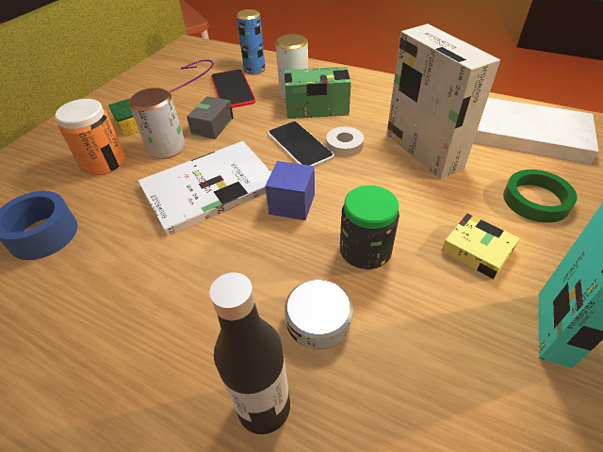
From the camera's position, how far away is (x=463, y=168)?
721 millimetres

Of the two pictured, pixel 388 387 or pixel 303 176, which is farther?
pixel 303 176

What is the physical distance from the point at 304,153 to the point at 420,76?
0.237m

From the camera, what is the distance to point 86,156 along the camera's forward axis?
712 mm

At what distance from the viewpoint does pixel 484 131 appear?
0.754 meters

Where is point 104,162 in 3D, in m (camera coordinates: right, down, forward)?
(-0.353, -0.114, 0.730)

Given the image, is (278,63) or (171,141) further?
(278,63)

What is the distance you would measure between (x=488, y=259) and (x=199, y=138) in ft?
1.880

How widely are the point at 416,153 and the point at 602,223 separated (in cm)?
36.8

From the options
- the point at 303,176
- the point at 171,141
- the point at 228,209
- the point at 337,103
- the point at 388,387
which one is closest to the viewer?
the point at 388,387

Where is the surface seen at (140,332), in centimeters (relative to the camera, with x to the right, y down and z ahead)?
(-20.7, 13.8, 52.7)

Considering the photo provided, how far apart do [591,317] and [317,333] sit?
28.3 cm

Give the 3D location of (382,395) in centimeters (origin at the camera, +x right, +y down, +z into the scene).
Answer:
(9.1, 19.3, 46.2)

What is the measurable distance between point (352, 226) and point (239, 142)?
1.139 feet

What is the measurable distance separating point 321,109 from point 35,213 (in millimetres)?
553

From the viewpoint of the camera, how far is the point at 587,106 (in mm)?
1957

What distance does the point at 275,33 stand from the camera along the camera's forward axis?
8.756ft

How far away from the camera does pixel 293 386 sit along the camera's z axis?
473 mm

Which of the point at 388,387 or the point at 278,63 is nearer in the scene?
the point at 388,387

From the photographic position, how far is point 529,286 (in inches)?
21.83

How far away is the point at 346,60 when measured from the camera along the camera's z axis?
7.776 ft

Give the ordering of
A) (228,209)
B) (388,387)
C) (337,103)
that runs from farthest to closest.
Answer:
(337,103) → (228,209) → (388,387)

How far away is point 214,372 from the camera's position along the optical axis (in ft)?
1.600
